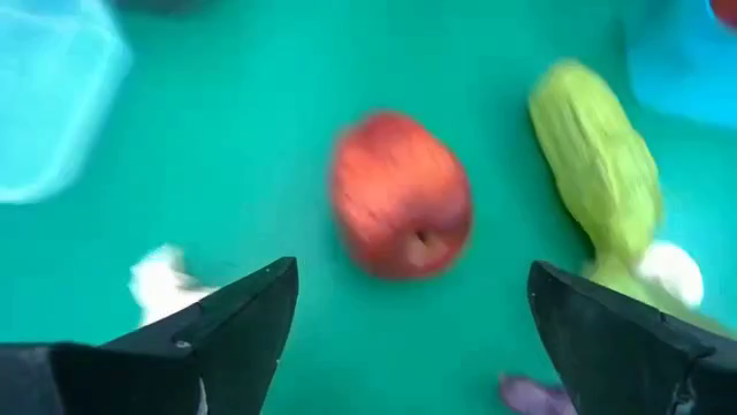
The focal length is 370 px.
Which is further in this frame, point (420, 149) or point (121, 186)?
point (121, 186)

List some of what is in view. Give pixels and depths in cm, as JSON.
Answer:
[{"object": "round red fruit", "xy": [401, 193], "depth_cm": 15.8}]

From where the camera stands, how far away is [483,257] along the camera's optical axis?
0.689ft

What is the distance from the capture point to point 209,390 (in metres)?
0.06

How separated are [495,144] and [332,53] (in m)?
0.13

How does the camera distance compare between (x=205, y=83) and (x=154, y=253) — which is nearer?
(x=154, y=253)

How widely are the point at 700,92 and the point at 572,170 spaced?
12.3 cm

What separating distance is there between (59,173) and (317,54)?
0.537 ft

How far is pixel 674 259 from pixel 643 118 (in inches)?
4.86

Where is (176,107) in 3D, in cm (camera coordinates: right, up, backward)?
(-11.5, 6.1, -21.9)

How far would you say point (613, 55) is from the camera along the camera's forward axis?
289 mm

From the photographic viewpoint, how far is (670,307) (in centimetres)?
17.4

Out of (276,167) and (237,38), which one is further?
(237,38)

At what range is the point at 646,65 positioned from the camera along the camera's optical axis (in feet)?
0.81

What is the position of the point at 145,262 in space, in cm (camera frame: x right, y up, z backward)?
(-11.1, -2.5, -18.2)

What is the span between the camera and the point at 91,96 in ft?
0.70

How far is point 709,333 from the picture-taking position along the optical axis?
67 millimetres

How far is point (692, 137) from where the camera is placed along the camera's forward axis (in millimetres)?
267
